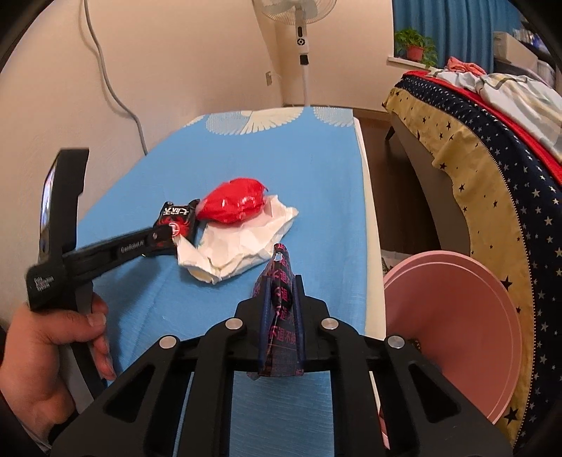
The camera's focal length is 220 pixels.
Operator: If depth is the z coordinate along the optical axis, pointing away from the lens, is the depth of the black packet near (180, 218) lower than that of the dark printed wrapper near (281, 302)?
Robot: No
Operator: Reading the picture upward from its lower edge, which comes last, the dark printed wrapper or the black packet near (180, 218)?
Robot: The black packet
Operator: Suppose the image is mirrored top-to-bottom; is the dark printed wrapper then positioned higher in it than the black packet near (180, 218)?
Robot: Yes
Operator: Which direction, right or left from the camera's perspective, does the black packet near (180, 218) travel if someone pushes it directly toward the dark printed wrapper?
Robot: Right
